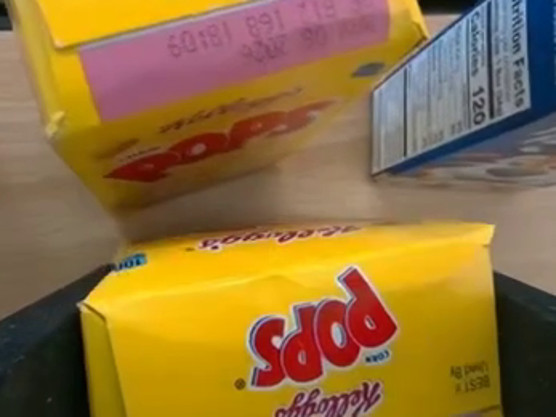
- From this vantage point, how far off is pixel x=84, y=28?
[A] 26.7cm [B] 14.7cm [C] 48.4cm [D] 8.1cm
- [D] 8.1cm
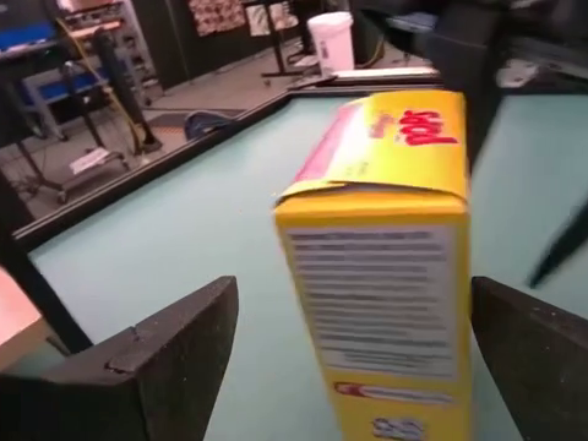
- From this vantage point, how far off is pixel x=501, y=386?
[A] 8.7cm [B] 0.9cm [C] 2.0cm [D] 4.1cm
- [A] 8.7cm
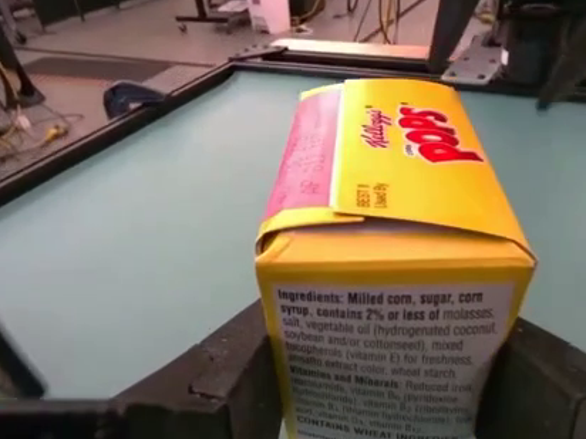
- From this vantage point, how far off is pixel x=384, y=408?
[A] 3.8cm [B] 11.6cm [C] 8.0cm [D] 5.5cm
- [C] 8.0cm
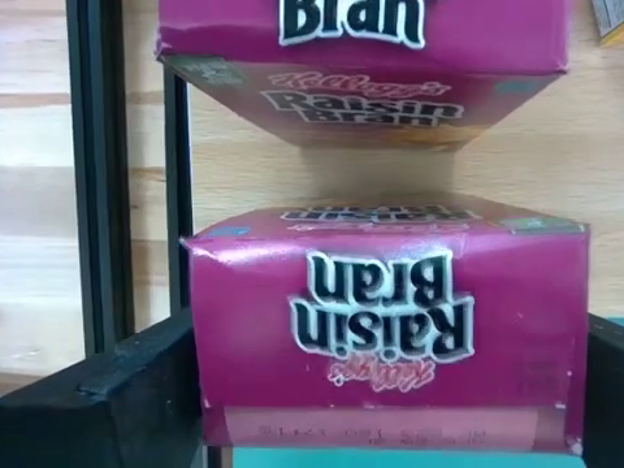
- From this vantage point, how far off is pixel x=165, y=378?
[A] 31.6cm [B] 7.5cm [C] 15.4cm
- [B] 7.5cm
